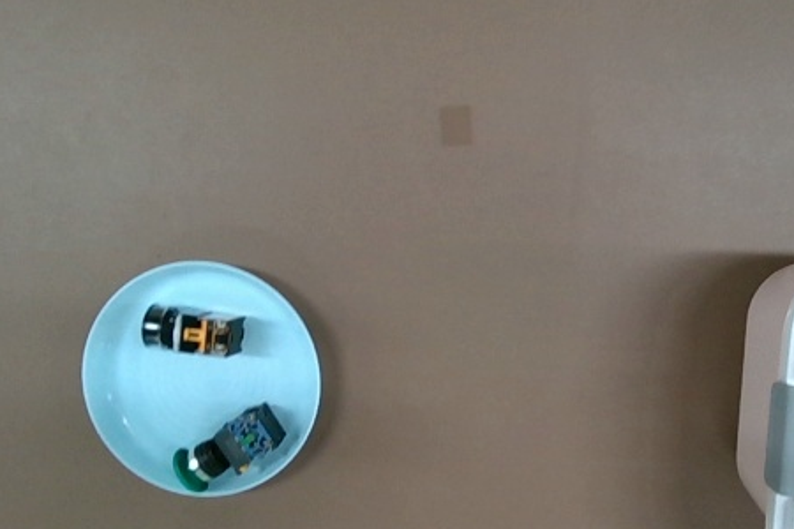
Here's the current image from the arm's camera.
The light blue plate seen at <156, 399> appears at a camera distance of 54.7 cm.
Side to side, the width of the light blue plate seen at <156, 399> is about 18.5 cm.
